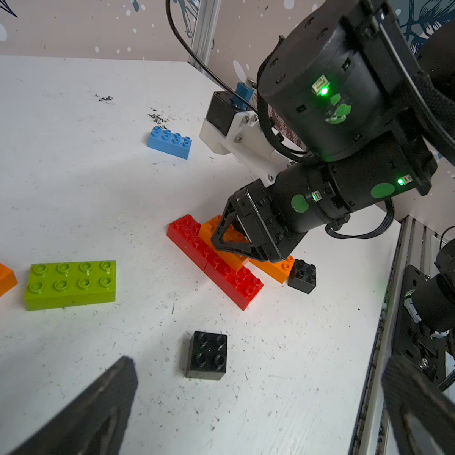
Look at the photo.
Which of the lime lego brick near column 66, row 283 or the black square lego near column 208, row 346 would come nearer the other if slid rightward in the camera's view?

The lime lego brick

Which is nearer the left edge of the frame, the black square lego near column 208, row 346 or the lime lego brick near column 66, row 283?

The lime lego brick

